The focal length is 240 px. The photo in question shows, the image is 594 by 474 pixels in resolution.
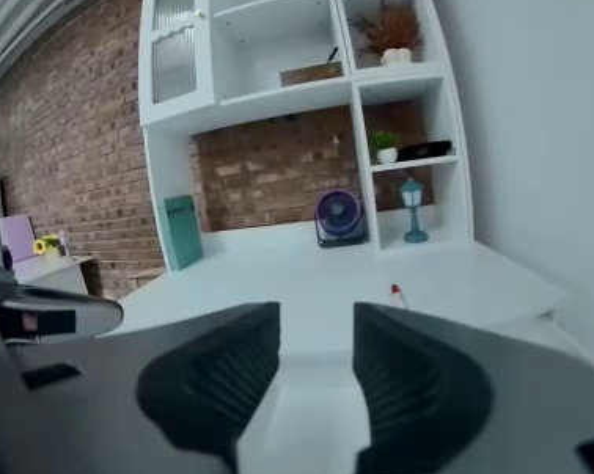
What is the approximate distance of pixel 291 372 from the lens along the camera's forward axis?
15.93 inches

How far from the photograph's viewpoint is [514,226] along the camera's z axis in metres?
0.560

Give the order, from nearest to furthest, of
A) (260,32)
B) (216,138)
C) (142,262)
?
(260,32)
(216,138)
(142,262)

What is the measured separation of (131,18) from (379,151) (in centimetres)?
155.4

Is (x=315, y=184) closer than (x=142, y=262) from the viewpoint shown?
Yes

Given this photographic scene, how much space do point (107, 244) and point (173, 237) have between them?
81.2 cm

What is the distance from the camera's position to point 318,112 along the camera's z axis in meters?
0.866

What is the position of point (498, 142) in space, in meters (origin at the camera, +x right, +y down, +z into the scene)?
(0.623, -0.264, 0.541)

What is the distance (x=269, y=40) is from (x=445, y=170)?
0.826 meters

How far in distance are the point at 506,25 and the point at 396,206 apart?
0.739 metres

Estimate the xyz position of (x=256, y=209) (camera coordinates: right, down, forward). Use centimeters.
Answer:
(-17.4, -11.5, 101.9)

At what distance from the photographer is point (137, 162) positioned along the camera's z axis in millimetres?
1055

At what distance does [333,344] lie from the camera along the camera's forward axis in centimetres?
36.6

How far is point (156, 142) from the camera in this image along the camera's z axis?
0.733 meters

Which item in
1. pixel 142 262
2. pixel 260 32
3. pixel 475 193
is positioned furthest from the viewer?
pixel 142 262

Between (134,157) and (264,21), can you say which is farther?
(134,157)

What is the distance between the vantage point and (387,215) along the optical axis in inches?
33.72

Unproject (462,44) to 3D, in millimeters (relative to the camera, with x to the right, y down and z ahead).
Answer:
(583, -648, 535)

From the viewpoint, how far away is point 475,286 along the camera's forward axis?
1.326 feet

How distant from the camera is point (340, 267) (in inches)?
25.41

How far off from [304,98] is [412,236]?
1.796ft

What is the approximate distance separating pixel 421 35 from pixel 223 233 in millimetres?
1048

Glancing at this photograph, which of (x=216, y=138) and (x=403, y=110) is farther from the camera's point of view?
(x=216, y=138)
